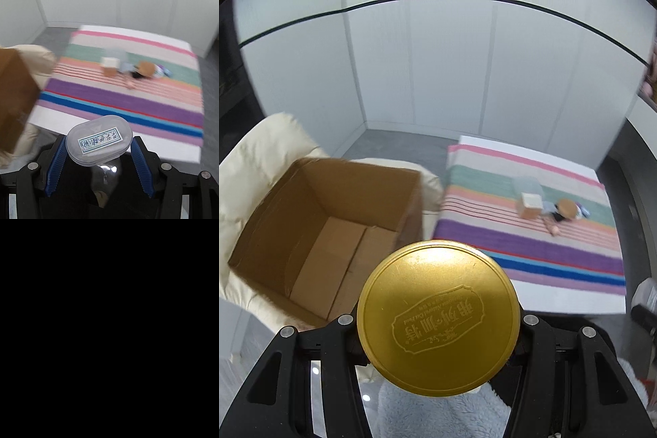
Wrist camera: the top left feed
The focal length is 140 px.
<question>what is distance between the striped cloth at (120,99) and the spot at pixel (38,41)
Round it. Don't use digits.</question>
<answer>one hundred thirty-nine centimetres</answer>
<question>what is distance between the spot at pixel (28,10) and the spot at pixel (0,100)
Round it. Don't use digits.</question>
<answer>one hundred thirty-four centimetres</answer>
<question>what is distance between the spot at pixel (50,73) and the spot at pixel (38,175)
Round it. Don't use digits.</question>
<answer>fifty-five centimetres</answer>
